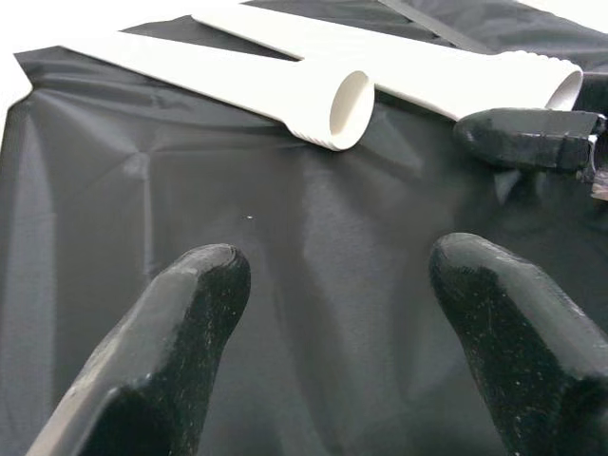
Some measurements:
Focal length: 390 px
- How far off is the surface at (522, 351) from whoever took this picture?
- 6.4 centimetres
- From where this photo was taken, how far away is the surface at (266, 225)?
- 19.3 centimetres
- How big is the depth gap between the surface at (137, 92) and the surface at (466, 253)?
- 21.4 centimetres
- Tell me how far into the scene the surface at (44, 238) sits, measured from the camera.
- 21.3 centimetres
